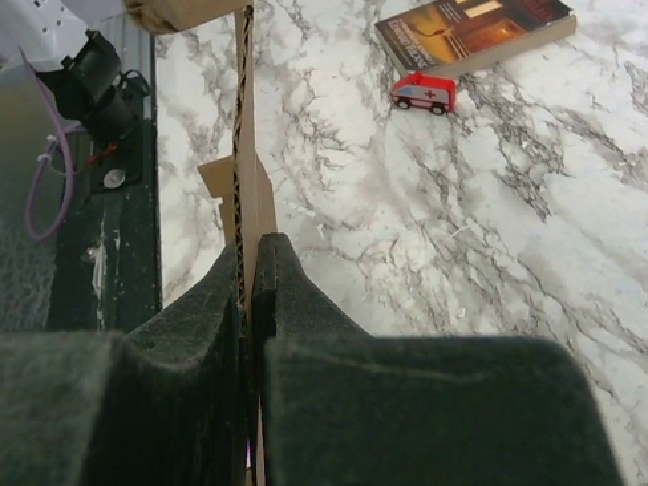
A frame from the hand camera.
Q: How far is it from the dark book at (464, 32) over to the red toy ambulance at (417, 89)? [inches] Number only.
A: 4.5
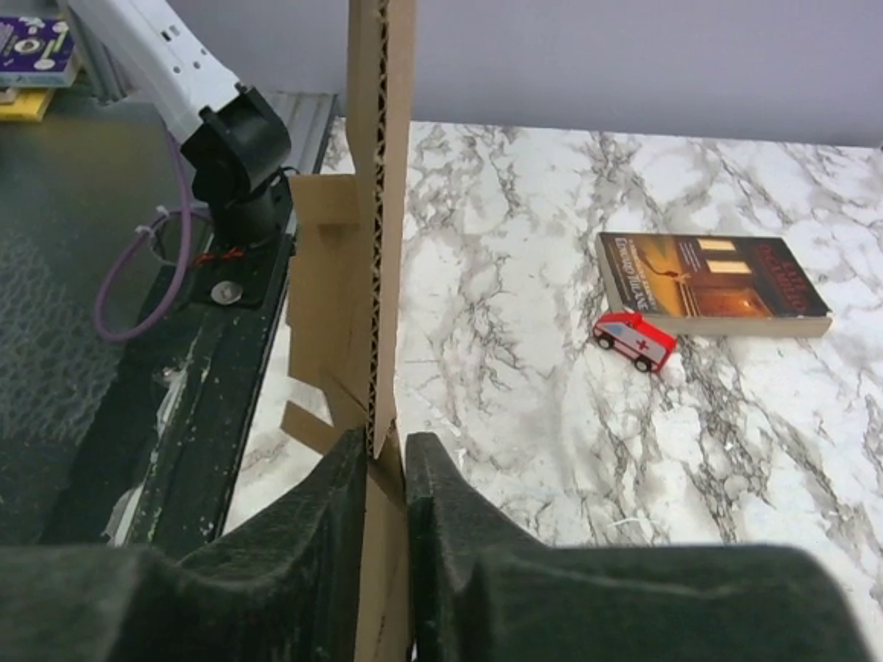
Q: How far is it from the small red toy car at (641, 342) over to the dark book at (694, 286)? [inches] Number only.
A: 4.3
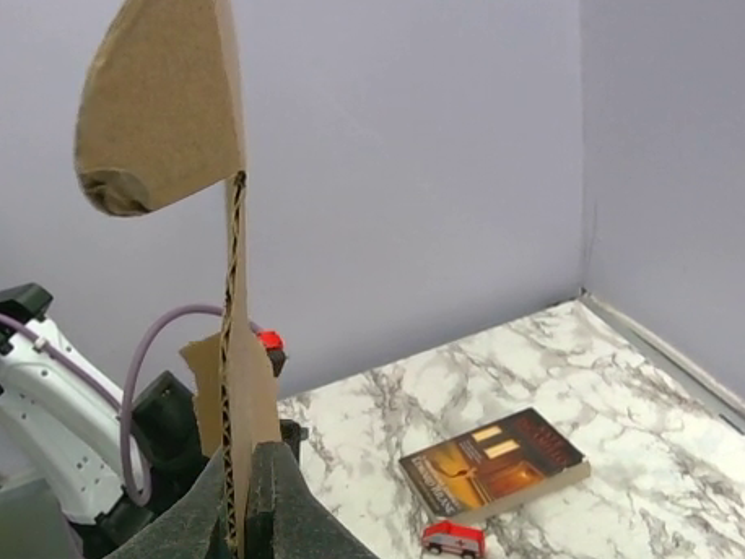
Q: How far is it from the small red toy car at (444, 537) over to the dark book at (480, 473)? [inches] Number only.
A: 4.4
